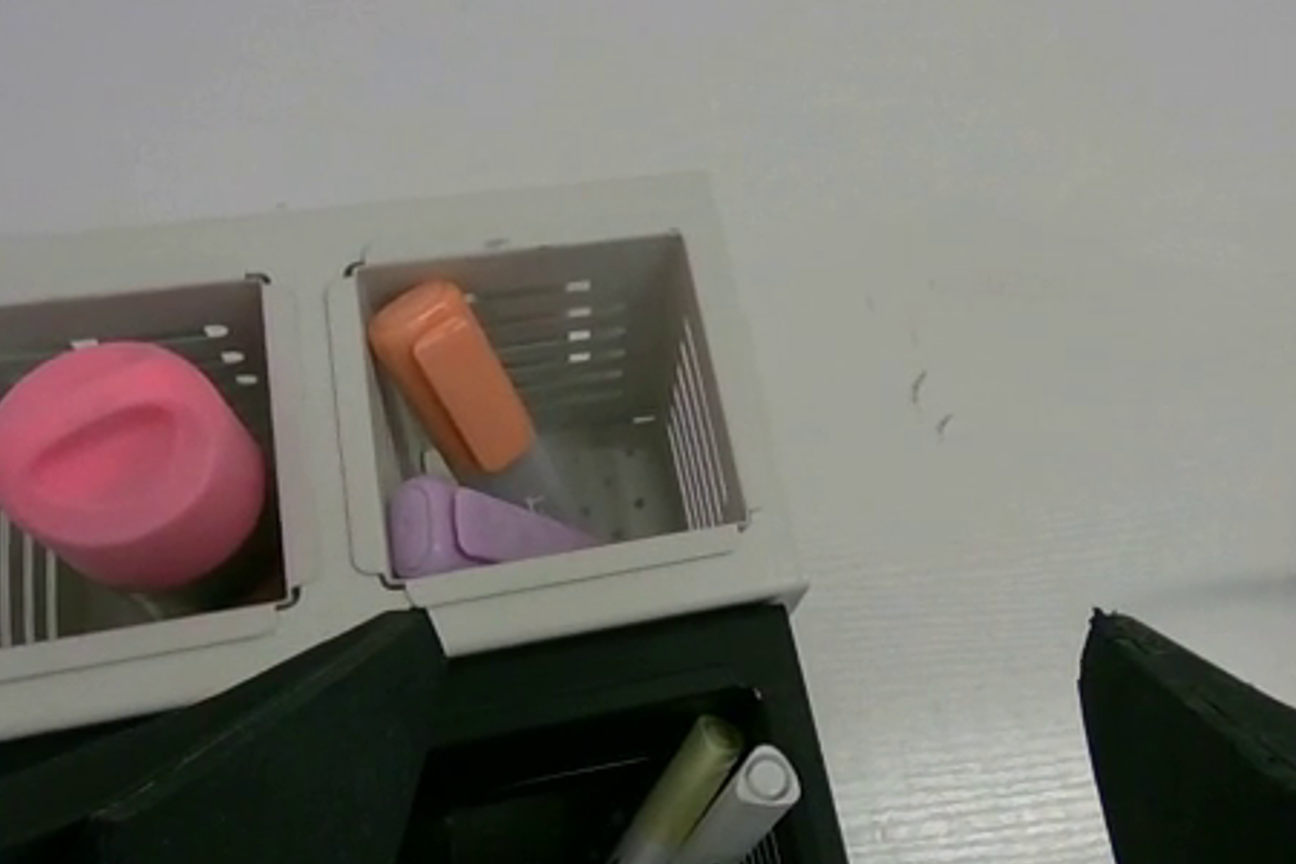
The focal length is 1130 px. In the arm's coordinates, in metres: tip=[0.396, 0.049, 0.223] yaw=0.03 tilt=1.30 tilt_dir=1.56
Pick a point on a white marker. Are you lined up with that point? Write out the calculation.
White marker: pixel (761, 787)
Where the gripper would land if lowered vertically: (703, 775)
Gap right in the image ≈ 0.009 m
Gap up in the image ≈ -0.007 m
Image right, in the arm's axes = (cos(yaw), sin(yaw)) = (cos(0.03), sin(0.03)) = (1.000, 0.030)
Image up, in the arm's axes = (-sin(yaw), cos(yaw)) = (-0.030, 1.000)
Move = gap right · image right + gap up · image up = 0.009 · (1.000, 0.030) + (-0.007) · (-0.030, 1.000) = (0.009, -0.007) m
New position = tip + move = (0.396, 0.049) + (0.009, -0.007) = (0.405, 0.042) m
Distance to move = √(0.009² + (-0.007)²) = 0.011 m
Lined up (within 0.02 m)? 0.011 < 0.02, so yes
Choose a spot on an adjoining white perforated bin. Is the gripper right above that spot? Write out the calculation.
Adjoining white perforated bin: pixel (600, 289)
Where the gripper would land if lowered vertically: (703, 775)
Gap right in the image ≈ -0.029 m
Gap up in the image ≈ 0.117 m
Image right, in the arm's axes = (cos(yaw), sin(yaw)) = (cos(0.03), sin(0.03)) = (1.000, 0.030)
Image up, in the arm's axes = (-sin(yaw), cos(yaw)) = (-0.030, 1.000)
Move = gap right · image right + gap up · image up = -0.029 · (1.000, 0.030) + 0.117 · (-0.030, 1.000) = (-0.033, 0.116) m
New position = tip + move = (0.396, 0.049) + (-0.033, 0.116) = (0.363, 0.165) m
Distance to move = √((-0.033)² + 0.116²) = 0.121 m
Lined up (within 0.02 m)? 0.121 ≥ 0.02, so no
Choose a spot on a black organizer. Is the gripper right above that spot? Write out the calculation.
Black organizer: pixel (542, 741)
Where the gripper would land if lowered vertically: (703, 775)
Gap right in the image ≈ -0.034 m
Gap up in the image ≈ 0.006 m
Image right, in the arm's axes = (cos(yaw), sin(yaw)) = (cos(0.03), sin(0.03)) = (1.000, 0.030)
Image up, in the arm's axes = (-sin(yaw), cos(yaw)) = (-0.030, 1.000)
Move = gap right · image right + gap up · image up = -0.034 · (1.000, 0.030) + 0.006 · (-0.030, 1.000) = (-0.034, 0.005) m
New position = tip + move = (0.396, 0.049) + (-0.034, 0.005) = (0.362, 0.054) m
Distance to move = √((-0.034)² + 0.005²) = 0.034 m
Lined up (within 0.02 m)? 0.034 ≥ 0.02, so no
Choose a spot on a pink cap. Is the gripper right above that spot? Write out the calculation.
Pink cap: pixel (119, 456)
Where the gripper would land if lowered vertically: (703, 775)
Gap right in the image ≈ -0.111 m
Gap up in the image ≈ 0.046 m
Image right, in the arm's axes = (cos(yaw), sin(yaw)) = (cos(0.03), sin(0.03)) = (1.000, 0.030)
Image up, in the arm's axes = (-sin(yaw), cos(yaw)) = (-0.030, 1.000)
Move = gap right · image right + gap up · image up = -0.111 · (1.000, 0.030) + 0.046 · (-0.030, 1.000) = (-0.112, 0.043) m
New position = tip + move = (0.396, 0.049) + (-0.112, 0.043) = (0.284, 0.092) m
Distance to move = √((-0.112)² + 0.043²) = 0.120 m
Lined up (within 0.02 m)? 0.120 ≥ 0.02, so no
